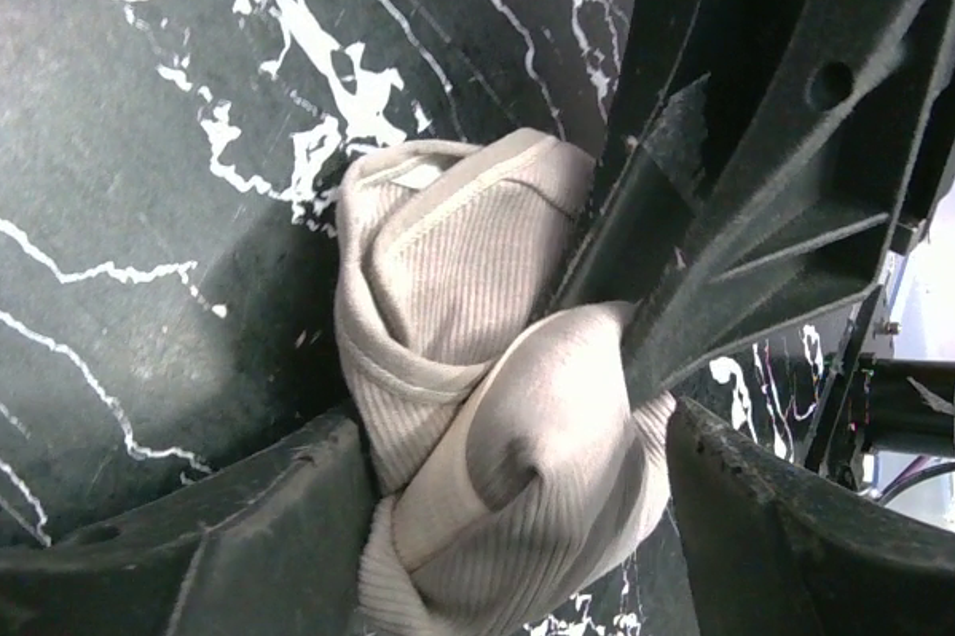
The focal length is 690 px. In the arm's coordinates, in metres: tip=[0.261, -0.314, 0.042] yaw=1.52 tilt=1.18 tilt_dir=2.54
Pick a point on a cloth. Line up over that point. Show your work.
Cloth: at (518, 463)
Spot straight below the gripper: (521, 408)
Gap right in the image ≈ -0.025 m
Gap up in the image ≈ -0.006 m
Image right, in the arm's axes = (cos(yaw), sin(yaw)) = (cos(1.52), sin(1.52)) = (0.051, 0.999)
Image up, in the arm's axes = (-sin(yaw), cos(yaw)) = (-0.999, 0.051)
Move = gap right × image right + gap up × image up = -0.025 × (0.051, 0.999) + (-0.006) × (-0.999, 0.051) = (0.005, -0.025) m
Target = tip + move = (0.261, -0.314) + (0.005, -0.025) = (0.266, -0.339) m
Length of the move = √(0.005² + (-0.025)²) = 0.025 m
Lined up to begin with (within 0.02 m)? 0.025 ≥ 0.02, so no
